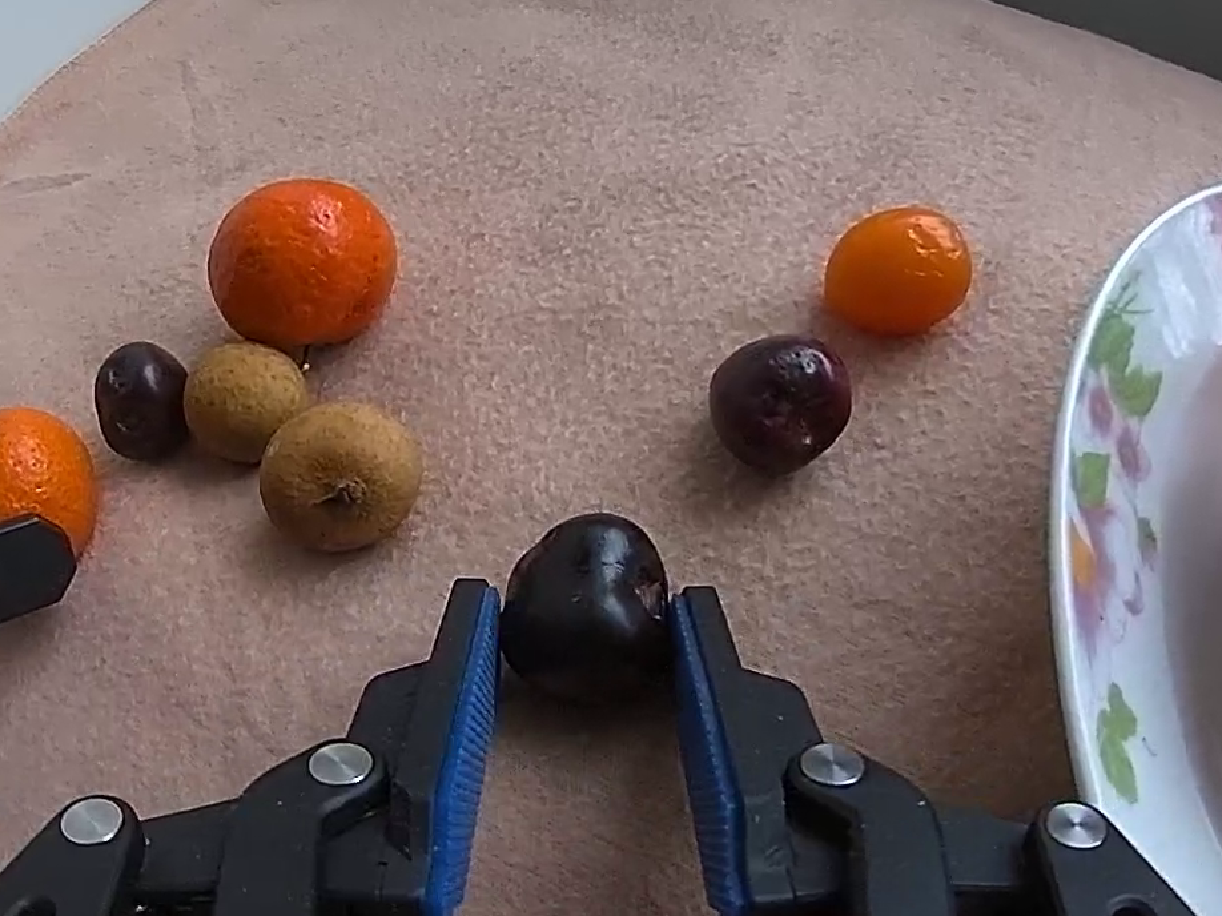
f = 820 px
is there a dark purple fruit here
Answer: Yes.
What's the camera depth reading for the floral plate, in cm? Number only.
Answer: 8.4
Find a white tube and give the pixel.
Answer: White tube not found.
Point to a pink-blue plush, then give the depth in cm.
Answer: Can't see any pink-blue plush.
